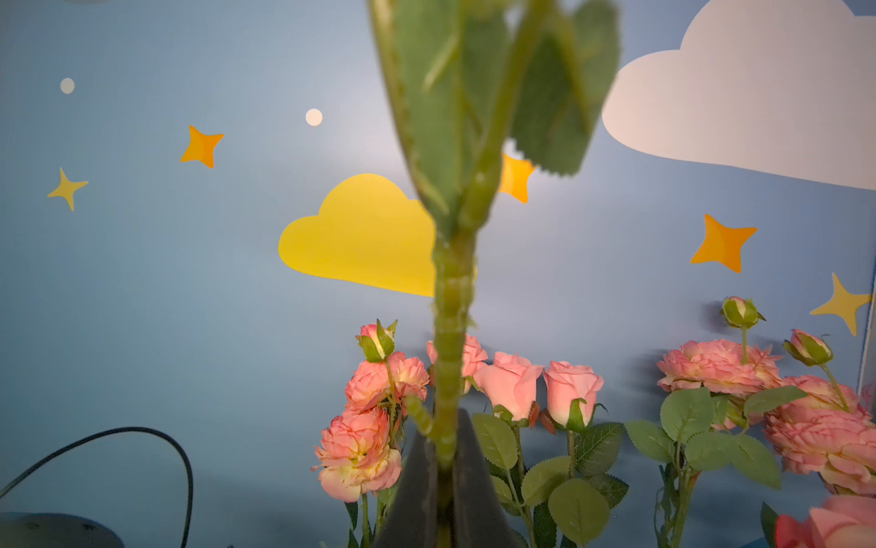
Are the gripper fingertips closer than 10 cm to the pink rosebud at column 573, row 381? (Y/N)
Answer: N
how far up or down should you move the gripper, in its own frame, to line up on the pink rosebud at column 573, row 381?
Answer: 13.7 cm down
